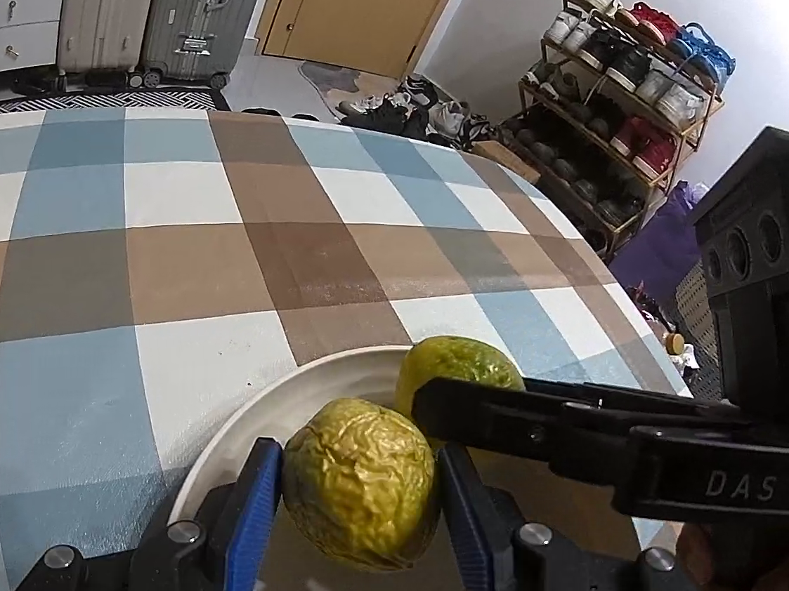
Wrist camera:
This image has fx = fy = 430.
Before I do anything, I need to know how wide the wrinkled yellow-green round fruit @ column 357, row 472 is. A rough figure will do. 4 centimetres
Between the shoe rack @ column 688, row 140 and the wrinkled yellow-green round fruit @ column 357, row 472, which is further from where the shot was taken? The shoe rack
How far is the wrinkled yellow-green round fruit @ column 357, row 472 to the shoe rack @ column 688, row 140? A rough figure will do. 194 centimetres
